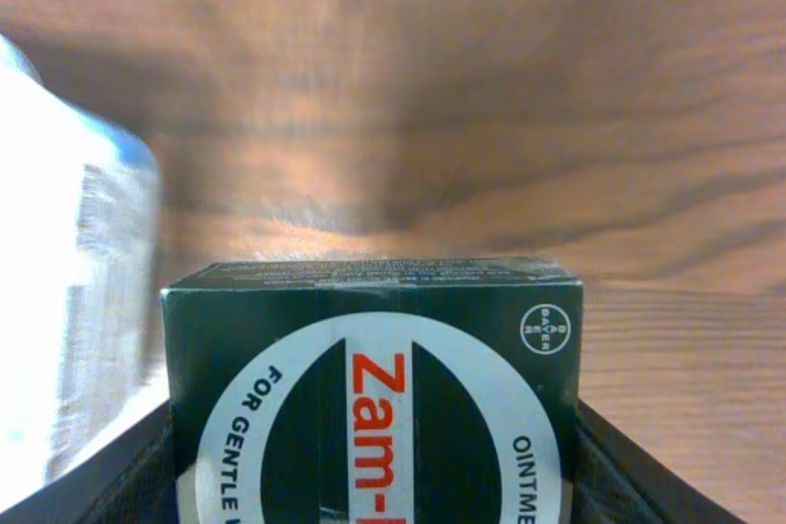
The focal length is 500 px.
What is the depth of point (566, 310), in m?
0.073
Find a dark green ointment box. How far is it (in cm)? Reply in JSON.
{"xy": [374, 376], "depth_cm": 7.3}
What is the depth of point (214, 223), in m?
0.190
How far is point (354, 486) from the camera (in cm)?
7.3
